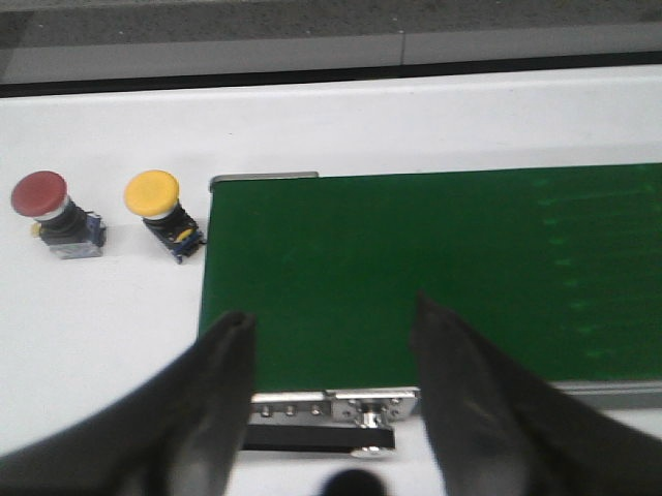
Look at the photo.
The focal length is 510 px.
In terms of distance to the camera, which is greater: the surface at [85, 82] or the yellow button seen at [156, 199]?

the surface at [85, 82]

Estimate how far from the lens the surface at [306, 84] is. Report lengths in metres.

0.515m

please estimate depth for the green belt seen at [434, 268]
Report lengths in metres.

0.329m

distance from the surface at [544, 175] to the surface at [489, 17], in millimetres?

176mm

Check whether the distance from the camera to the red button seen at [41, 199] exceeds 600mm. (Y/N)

N

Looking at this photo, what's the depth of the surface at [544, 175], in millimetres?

363mm

